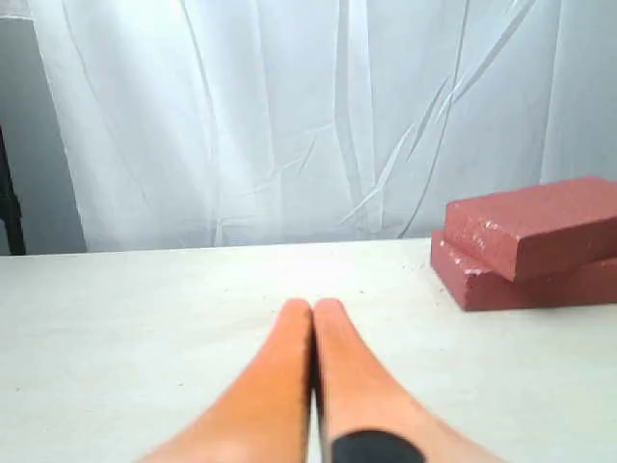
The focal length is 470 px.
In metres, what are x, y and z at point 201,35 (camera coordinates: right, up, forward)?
(-0.143, 0.237, 0.648)

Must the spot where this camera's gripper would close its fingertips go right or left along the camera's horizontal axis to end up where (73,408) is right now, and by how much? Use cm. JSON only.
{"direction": "left", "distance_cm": 20.1}

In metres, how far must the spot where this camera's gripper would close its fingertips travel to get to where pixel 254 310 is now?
0.434

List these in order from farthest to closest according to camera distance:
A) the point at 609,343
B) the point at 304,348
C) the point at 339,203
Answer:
1. the point at 339,203
2. the point at 609,343
3. the point at 304,348

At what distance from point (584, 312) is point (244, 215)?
0.469 metres

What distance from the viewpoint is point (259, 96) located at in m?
0.680

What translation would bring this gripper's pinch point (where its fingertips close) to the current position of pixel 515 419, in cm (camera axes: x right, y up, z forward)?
(16.4, -13.4, 26.2)

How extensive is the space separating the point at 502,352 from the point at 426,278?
0.500 feet

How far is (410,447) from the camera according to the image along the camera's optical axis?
0.060 metres

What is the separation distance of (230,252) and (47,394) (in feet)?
1.021

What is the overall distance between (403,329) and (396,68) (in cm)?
37.3

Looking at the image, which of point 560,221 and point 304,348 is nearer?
point 304,348

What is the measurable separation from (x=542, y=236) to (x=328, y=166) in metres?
0.328

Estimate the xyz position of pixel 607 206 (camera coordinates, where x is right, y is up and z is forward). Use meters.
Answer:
(0.339, 0.004, 0.541)

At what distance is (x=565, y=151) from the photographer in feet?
2.412

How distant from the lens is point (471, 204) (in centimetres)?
56.8

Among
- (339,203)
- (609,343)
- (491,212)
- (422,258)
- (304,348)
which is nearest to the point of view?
(304,348)

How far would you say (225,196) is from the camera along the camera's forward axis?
731 millimetres

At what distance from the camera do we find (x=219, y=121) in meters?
0.689

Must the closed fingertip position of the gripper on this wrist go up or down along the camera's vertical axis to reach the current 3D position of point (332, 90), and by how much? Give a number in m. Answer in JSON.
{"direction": "up", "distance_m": 0.204}

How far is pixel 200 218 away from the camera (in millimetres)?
742

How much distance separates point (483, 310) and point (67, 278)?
0.527 meters

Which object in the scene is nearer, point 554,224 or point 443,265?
point 554,224

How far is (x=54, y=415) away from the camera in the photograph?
1.321 feet

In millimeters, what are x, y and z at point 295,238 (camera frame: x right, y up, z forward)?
(-19, -46, 765)

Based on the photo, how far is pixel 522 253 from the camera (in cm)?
48.6

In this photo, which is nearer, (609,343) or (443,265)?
(609,343)
